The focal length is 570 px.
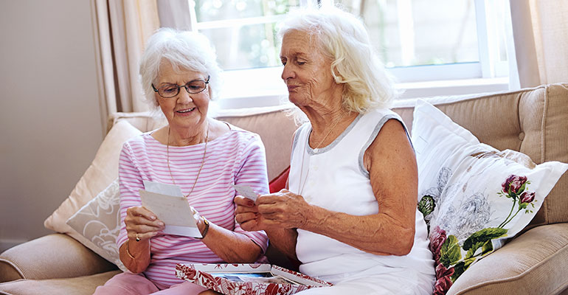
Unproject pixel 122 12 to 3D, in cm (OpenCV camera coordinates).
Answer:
(-83, -70, 296)

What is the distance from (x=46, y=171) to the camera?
3.41 metres

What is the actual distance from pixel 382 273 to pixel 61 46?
251 centimetres

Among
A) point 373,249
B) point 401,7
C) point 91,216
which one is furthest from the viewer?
point 401,7

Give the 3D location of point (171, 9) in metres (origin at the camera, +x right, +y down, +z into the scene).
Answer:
(-0.56, -0.69, 2.84)

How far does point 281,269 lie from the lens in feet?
5.18

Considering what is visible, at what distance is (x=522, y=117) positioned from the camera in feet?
5.96

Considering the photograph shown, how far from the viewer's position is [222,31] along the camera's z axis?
3.26m

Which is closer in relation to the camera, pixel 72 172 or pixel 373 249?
pixel 373 249

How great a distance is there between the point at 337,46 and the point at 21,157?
2560 mm

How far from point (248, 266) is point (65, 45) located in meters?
2.21

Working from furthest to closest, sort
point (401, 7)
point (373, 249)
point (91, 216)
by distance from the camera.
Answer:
point (401, 7), point (91, 216), point (373, 249)

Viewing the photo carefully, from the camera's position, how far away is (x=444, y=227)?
5.30ft

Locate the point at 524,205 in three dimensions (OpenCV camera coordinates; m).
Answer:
(0.62, 0.15, 1.49)

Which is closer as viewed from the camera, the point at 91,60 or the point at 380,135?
the point at 380,135

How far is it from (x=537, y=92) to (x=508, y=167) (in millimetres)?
339

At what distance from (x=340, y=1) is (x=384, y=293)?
6.38ft

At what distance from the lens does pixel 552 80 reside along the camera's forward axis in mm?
2102

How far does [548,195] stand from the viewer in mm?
1607

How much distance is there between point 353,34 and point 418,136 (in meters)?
0.44

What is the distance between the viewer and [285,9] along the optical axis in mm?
3111

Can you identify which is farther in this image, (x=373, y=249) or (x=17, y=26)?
(x=17, y=26)

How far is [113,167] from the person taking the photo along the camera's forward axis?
7.73 feet
